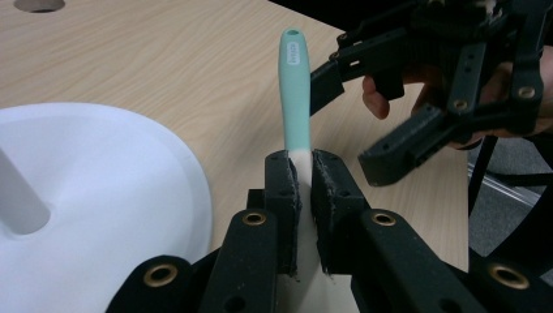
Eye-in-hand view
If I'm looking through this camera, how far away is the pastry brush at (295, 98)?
about 12.2 cm
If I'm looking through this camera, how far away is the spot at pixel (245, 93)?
about 29.8 cm
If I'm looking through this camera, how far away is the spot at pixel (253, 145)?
about 25.2 cm
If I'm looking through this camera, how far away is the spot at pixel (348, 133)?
about 28.7 cm
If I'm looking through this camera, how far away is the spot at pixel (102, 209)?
about 17.8 cm
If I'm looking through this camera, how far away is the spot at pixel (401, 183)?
about 25.7 cm
